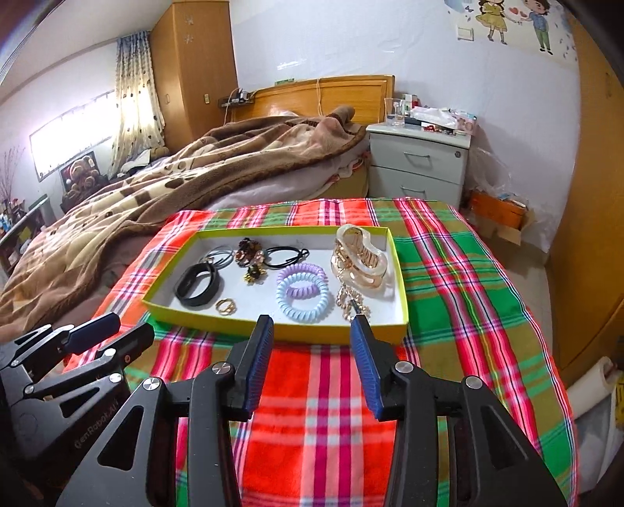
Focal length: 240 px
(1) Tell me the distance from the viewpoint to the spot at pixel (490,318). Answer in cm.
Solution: 19.8
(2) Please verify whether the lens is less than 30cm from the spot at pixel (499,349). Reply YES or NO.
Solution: YES
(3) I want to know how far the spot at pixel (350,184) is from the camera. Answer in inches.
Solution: 35.3
